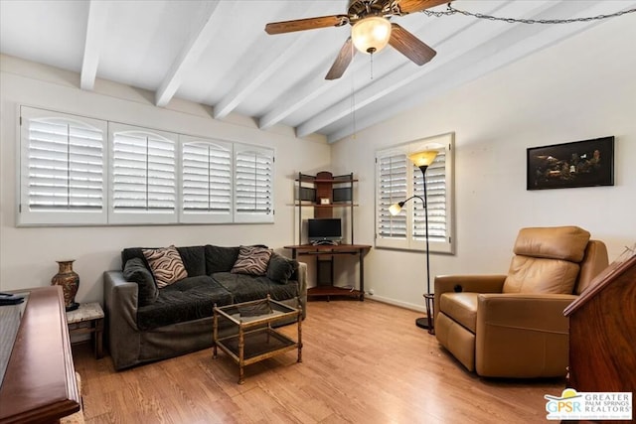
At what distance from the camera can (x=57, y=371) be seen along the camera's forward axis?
61cm

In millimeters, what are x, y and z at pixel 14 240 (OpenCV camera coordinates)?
(-2669, 253, 2582)

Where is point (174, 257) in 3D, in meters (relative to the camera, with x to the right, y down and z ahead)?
(-1.57, 0.50, 3.20)

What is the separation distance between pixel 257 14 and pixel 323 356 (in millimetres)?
2814

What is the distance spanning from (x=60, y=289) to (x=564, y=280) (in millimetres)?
3198

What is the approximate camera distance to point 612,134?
8.04ft

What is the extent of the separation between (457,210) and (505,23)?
184 cm

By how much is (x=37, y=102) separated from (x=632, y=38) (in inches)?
202

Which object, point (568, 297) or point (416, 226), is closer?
point (568, 297)

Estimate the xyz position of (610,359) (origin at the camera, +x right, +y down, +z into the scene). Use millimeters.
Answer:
(906, 459, 910)

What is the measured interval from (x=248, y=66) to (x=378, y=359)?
117 inches

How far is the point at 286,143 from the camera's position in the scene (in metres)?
4.55

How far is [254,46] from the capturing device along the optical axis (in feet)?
8.54

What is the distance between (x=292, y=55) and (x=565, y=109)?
2.55 meters

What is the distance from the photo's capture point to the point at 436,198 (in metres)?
3.57

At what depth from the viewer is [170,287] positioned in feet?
9.77

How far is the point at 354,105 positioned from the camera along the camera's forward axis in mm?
3754

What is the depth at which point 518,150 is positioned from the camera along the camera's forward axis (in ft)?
9.78

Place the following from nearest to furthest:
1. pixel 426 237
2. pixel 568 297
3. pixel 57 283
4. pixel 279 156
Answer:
pixel 568 297
pixel 57 283
pixel 426 237
pixel 279 156

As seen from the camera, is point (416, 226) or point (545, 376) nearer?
point (545, 376)

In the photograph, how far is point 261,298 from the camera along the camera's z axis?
122 inches

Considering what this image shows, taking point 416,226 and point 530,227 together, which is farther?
point 416,226

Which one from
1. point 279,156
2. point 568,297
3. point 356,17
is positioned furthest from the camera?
point 279,156
